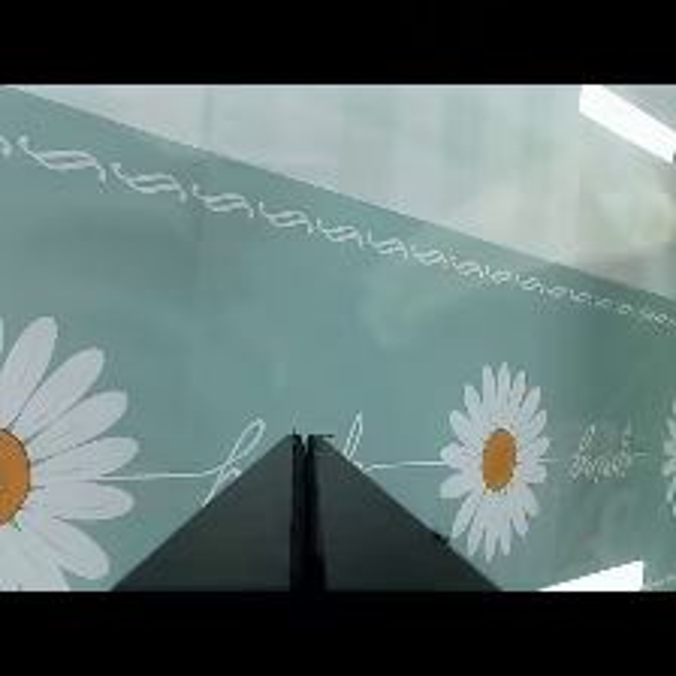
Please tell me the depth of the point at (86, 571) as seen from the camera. approximately 26.9 cm
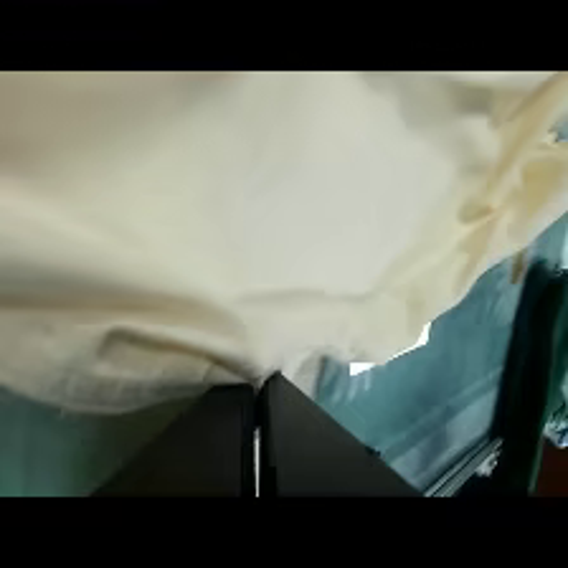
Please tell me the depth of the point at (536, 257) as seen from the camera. approximately 67.2 cm
